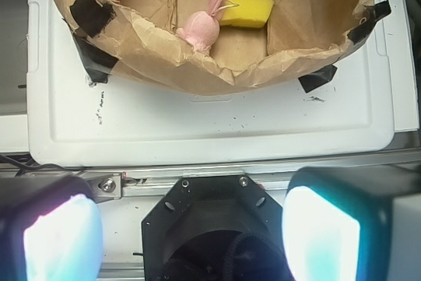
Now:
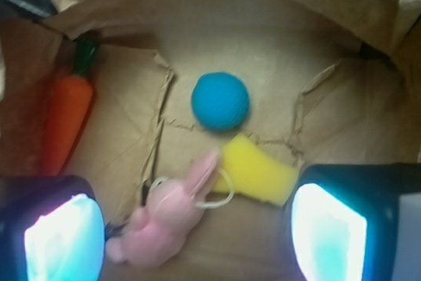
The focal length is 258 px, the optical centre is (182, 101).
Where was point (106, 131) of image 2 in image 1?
[135, 5]
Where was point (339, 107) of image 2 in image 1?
out of view
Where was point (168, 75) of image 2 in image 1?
out of view
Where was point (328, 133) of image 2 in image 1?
out of view
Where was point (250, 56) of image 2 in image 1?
out of view
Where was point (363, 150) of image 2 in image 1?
out of view
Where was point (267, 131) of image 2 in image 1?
out of view
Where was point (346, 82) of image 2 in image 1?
out of view
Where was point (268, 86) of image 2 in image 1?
out of view
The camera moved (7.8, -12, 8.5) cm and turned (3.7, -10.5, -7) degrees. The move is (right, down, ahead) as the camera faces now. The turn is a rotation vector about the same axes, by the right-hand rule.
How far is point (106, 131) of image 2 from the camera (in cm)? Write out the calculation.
Match in image 1: (135, 5)
Lens distortion: small
Without the rotation = (135, 5) rotated by (-3.7, 10.5, 7) degrees = (194, 23)
Parallax in y = 23 - 131 = -108 px
Pixels from centre = 23 - 101 = -78 px
Depth = (focal length * move down - pixels from centre * move ahead) / parallax = (258 * (-12) - (-78) * 8.5) / (-108) = (-3096 - (-663)) / (-108) = -2433 / (-108) = 22.5 cm
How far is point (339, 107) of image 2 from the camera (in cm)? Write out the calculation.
Match in image 1: out of view, so can't triangulate
Depth by eye ~ 18.4 cm
